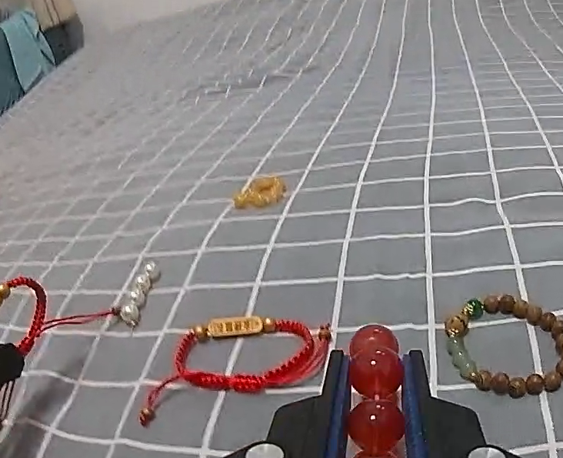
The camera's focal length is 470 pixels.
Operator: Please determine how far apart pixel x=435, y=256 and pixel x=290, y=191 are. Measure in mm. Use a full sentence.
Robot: The vector from pixel x=435, y=256 to pixel x=290, y=191 has a length of 142 mm.
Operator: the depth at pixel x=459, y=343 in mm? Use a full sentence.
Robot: The distance between the camera and pixel x=459, y=343 comes out to 202 mm.
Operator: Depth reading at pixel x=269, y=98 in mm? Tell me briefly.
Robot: Pixel x=269, y=98 is at a depth of 611 mm.
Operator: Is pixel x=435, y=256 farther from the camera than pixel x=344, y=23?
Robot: No
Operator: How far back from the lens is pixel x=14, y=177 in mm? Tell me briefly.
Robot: The camera depth at pixel x=14, y=177 is 640 mm.
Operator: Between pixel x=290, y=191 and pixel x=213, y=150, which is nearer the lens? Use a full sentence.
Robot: Between pixel x=213, y=150 and pixel x=290, y=191, the one closer to the camera is pixel x=290, y=191.
